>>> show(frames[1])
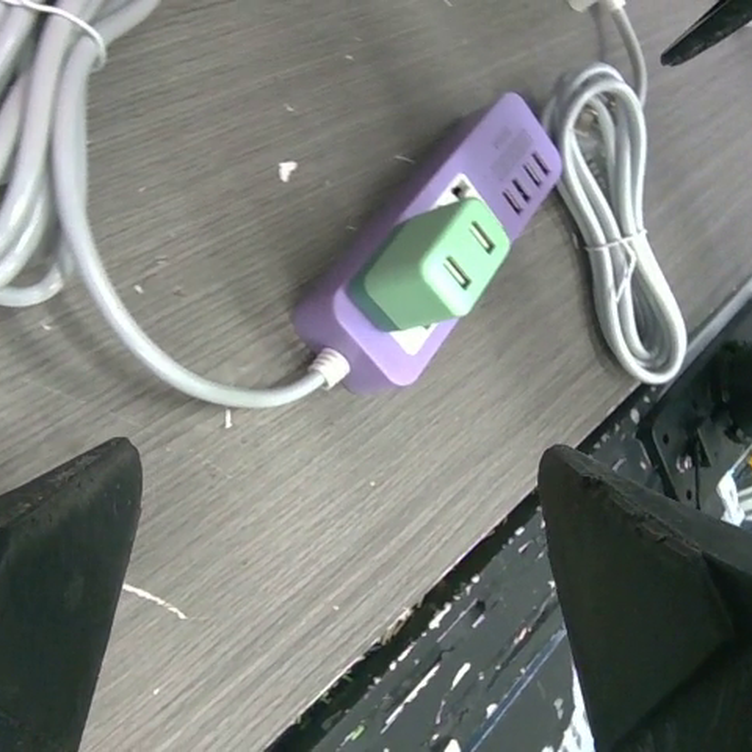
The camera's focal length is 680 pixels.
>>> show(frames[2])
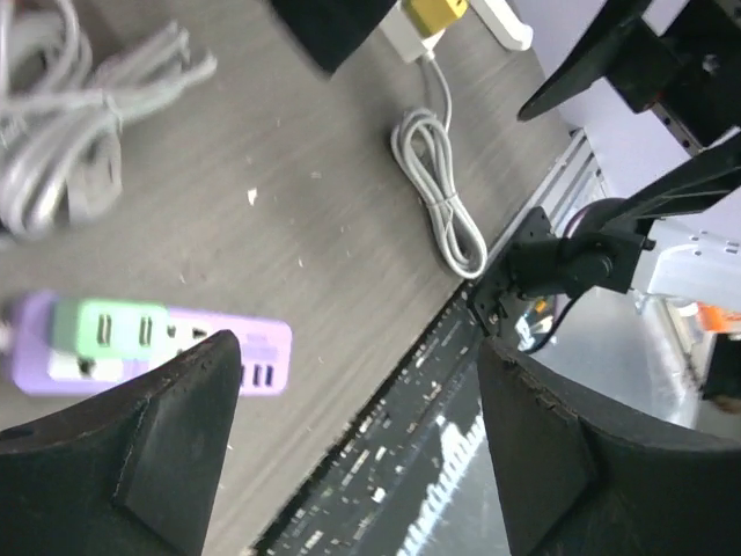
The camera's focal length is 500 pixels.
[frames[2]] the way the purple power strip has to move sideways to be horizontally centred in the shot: right.
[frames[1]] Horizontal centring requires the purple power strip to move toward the left.
